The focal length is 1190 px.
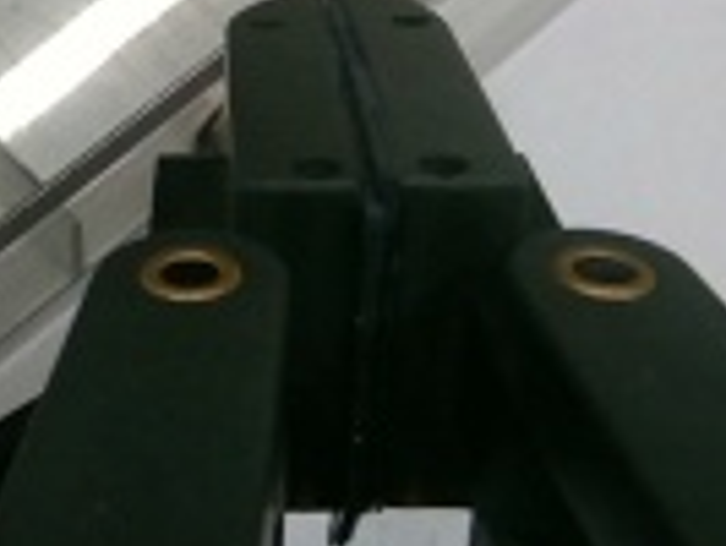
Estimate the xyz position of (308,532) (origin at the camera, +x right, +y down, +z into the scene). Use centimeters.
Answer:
(-0.7, 3.0, 14.1)

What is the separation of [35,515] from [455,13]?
0.132m

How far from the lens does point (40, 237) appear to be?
125 millimetres

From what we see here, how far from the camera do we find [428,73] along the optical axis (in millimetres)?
95

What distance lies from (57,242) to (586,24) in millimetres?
91

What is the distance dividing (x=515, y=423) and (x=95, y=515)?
3.1cm

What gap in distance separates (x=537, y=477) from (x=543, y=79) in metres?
0.105

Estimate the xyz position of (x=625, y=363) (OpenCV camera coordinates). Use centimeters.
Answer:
(1.5, 0.5, 7.0)

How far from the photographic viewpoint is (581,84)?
0.173 meters

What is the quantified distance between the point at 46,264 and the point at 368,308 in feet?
0.191

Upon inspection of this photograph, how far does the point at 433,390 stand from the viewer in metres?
0.085

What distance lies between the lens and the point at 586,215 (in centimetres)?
16.5

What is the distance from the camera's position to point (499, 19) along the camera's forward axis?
6.92 inches

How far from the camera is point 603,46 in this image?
0.579 feet

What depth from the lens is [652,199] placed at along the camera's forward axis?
0.167m

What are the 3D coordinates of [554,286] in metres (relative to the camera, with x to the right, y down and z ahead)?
(0.012, 0.001, 0.076)

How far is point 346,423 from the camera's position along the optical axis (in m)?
0.085
